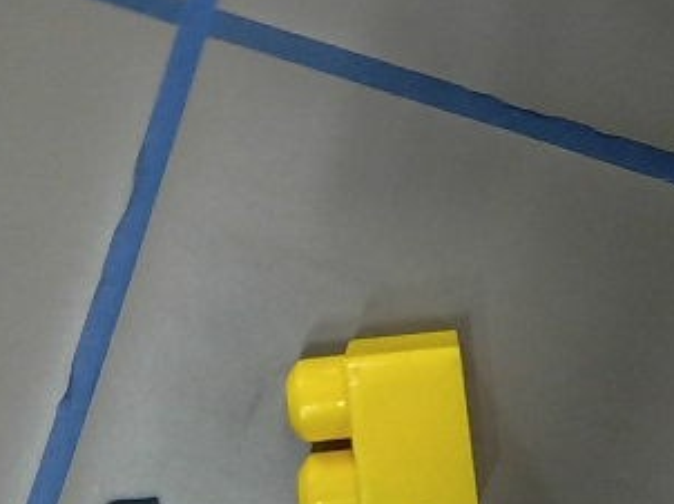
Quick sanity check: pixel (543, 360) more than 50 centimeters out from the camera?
No
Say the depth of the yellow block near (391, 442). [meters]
0.334 meters
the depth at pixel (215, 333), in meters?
0.364 meters
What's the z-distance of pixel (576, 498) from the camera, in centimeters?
36.1 centimeters
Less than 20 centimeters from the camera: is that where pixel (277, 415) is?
No
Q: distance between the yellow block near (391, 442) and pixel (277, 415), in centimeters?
4.9 centimeters
